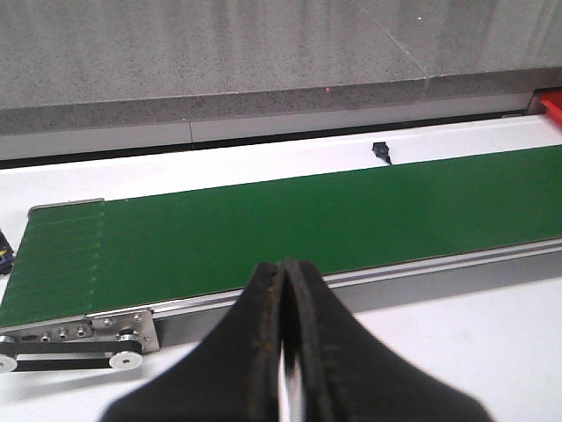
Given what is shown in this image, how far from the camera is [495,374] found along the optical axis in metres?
0.407

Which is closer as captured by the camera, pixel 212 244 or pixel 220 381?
pixel 220 381

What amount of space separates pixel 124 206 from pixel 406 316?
1.070 feet

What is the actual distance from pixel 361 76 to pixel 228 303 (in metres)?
0.418

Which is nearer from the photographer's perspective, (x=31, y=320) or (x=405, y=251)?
(x=31, y=320)

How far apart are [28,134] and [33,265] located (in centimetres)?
27.6

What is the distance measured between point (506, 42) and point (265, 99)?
0.463 m

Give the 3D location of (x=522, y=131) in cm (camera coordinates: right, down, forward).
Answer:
(40.3, -10.0, 72.6)

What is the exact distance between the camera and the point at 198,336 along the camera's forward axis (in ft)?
1.427

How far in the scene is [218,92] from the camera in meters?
0.618

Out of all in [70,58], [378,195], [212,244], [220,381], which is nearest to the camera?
[220,381]

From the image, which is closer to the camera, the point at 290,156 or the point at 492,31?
the point at 290,156

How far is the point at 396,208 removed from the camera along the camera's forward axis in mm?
477

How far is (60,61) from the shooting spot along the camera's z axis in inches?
27.02

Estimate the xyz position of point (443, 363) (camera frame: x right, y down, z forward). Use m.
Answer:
(0.155, 0.164, 0.415)

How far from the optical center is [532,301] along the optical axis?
469mm

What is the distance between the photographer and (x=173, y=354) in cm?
42.0

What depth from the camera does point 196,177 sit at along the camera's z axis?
2.053 feet

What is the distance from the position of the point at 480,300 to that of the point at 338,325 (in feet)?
1.468

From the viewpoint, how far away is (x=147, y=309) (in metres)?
0.382

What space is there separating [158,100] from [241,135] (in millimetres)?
139

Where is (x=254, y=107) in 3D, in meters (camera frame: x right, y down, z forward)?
(-0.041, -0.125, 0.643)

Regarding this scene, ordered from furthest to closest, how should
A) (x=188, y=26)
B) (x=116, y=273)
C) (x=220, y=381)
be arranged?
(x=188, y=26) > (x=116, y=273) > (x=220, y=381)
